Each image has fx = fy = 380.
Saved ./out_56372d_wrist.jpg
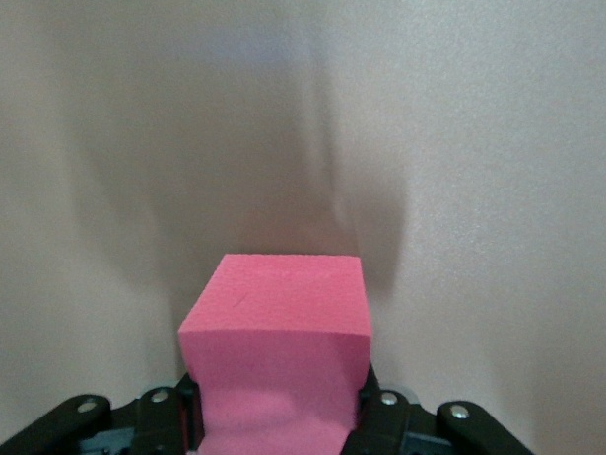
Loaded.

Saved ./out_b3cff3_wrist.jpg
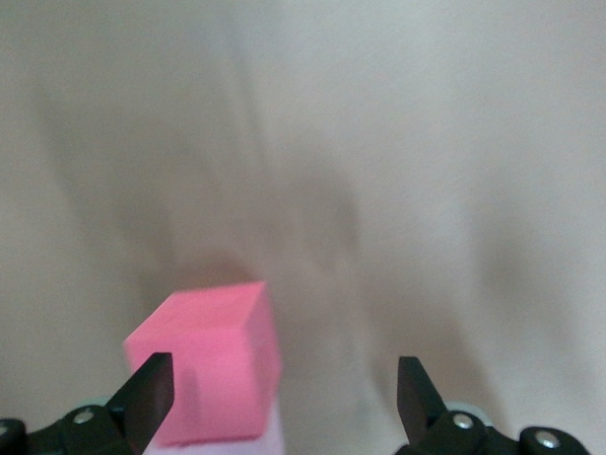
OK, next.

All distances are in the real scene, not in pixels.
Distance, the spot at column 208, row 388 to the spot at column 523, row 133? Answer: Around 21.0 centimetres
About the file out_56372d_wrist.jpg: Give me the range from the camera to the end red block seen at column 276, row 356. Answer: Around 12.0 centimetres
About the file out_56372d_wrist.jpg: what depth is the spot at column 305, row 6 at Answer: Around 14.3 centimetres
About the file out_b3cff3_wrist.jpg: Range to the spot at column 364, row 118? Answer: Around 21.2 centimetres
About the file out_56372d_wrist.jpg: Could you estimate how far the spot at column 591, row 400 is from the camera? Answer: Around 16.7 centimetres
